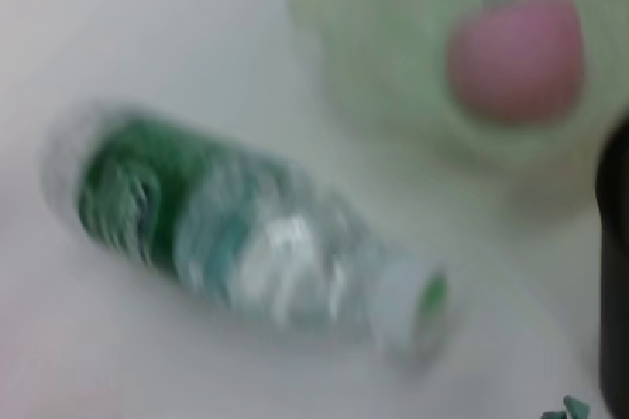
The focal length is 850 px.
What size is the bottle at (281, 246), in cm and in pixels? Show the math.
Real span ~ 18.2 cm
Opposite edges: (52, 138), (444, 323)
Span in pixels = sqrt((444 - 52)**2 + (323 - 138)**2) = 433 px
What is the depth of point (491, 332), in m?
0.333
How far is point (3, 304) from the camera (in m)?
0.379
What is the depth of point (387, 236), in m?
0.372
